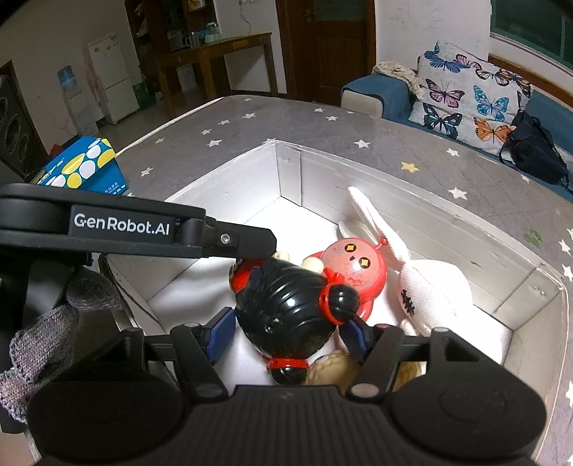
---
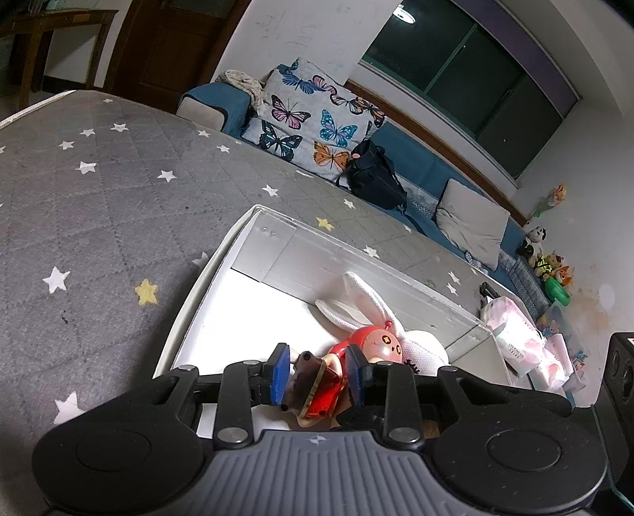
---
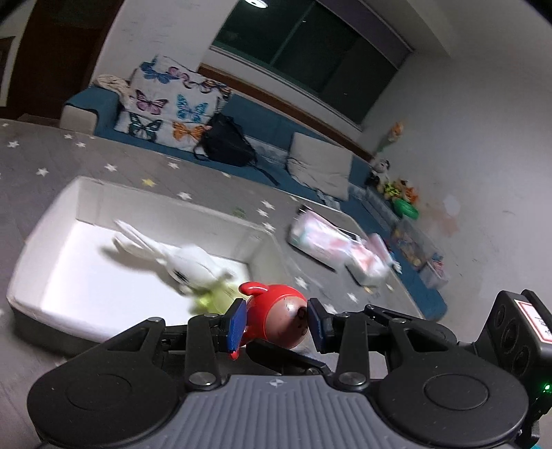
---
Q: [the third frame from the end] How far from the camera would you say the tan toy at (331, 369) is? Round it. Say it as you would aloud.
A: Twelve centimetres
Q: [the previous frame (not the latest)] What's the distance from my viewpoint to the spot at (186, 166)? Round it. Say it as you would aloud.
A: Thirty-two centimetres
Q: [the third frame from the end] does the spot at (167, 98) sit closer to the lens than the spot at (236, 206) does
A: No
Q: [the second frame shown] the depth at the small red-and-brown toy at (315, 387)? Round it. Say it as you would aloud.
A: Fourteen centimetres
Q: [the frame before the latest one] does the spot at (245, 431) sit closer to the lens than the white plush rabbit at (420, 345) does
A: Yes
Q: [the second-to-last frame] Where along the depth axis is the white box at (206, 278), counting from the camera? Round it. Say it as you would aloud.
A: Fourteen centimetres
